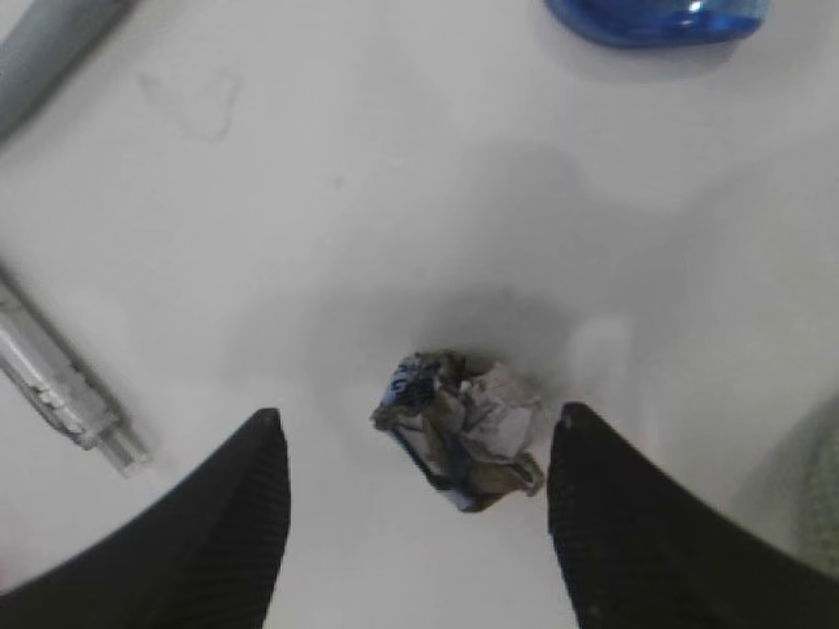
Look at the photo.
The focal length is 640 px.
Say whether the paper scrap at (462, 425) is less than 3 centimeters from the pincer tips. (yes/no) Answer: yes
